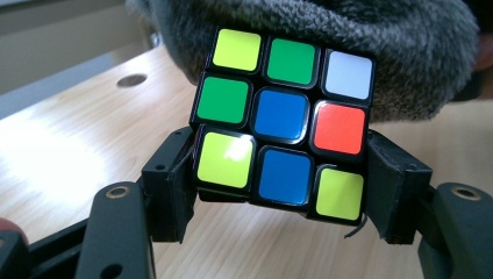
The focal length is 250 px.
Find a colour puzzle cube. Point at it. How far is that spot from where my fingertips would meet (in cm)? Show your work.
Where the fingertips would meet: pixel (267, 156), depth: about 11.4 cm
Colour puzzle cube: pixel (283, 101), depth: about 8.4 cm
Forward = object depth - fingertip depth = 8.4 - 11.4 = -3.0 cm
Right of the fingertips: about 0.3 cm
Down from the fingertips: about -2.0 cm
Total distance = sqrt(forward^2 + right^2 + down^2) = sqrt((-3.0)^2 + 0.3^2 + (-2.0)^2) = 3.6 cm
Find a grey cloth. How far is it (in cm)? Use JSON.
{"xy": [416, 33], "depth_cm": 10.2}
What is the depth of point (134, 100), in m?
0.370
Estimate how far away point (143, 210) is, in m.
0.063
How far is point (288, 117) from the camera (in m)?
0.083
